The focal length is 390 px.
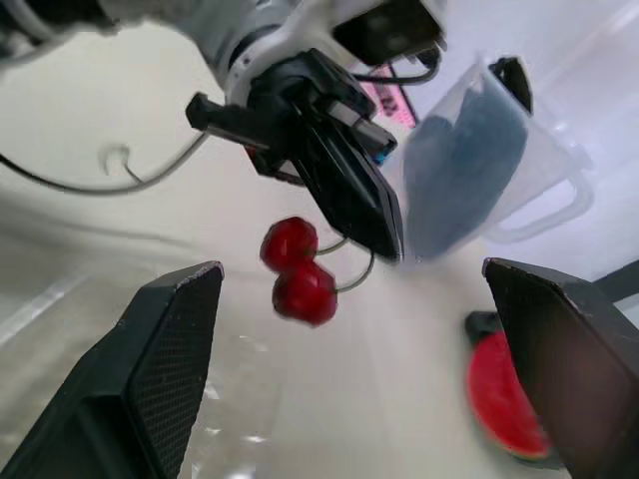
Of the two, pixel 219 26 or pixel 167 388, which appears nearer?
pixel 167 388

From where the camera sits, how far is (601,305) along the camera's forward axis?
6.9 centimetres

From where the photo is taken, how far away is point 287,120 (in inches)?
7.09

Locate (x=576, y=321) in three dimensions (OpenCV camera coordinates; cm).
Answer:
(4.4, 1.4, 6.6)

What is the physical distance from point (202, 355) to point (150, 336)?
0.025m

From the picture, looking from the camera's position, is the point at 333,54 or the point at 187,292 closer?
the point at 187,292

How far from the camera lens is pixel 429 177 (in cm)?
49.6

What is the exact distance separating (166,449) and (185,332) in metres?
0.020

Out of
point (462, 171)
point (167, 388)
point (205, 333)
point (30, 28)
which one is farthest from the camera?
point (462, 171)

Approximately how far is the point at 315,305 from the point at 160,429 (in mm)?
91

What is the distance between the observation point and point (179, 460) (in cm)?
7.2

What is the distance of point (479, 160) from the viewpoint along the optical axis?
0.457m

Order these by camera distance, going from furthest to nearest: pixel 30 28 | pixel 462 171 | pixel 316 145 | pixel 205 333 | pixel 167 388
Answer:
1. pixel 462 171
2. pixel 30 28
3. pixel 316 145
4. pixel 205 333
5. pixel 167 388

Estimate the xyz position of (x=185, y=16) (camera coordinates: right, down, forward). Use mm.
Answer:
(-75, -127, 220)

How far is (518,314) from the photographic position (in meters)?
0.085

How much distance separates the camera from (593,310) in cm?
6.7

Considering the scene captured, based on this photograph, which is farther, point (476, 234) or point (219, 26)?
point (476, 234)

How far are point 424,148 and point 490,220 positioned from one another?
0.410ft

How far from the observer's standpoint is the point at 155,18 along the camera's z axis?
23.3cm

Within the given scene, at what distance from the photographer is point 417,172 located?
50.6 centimetres

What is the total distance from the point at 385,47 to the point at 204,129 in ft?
0.338

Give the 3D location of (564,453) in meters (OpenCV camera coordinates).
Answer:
(0.045, 0.039, 0.069)
